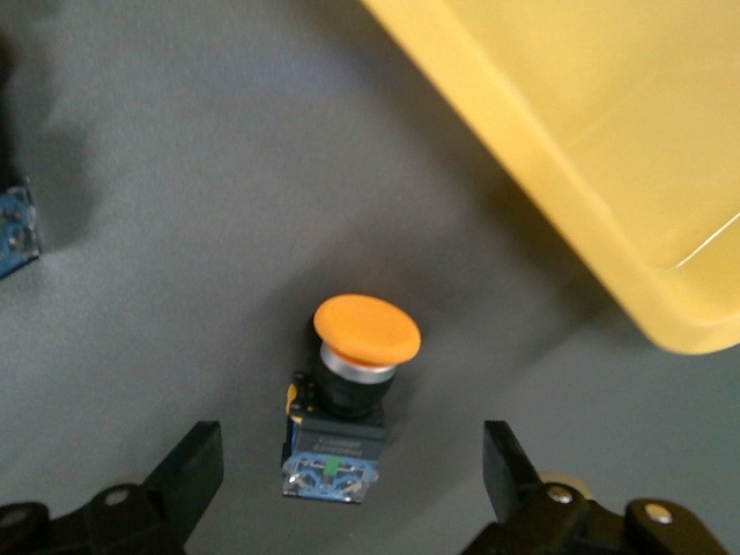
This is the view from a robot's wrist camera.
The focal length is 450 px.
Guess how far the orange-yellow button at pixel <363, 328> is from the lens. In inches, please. 6.3 in
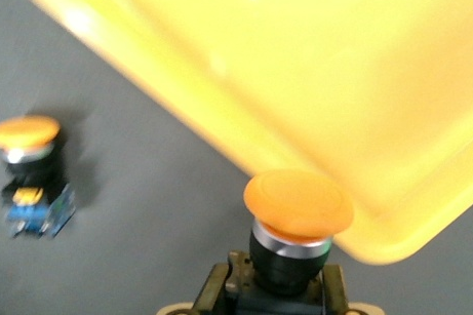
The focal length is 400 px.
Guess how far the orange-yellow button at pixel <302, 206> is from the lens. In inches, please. 5.4 in
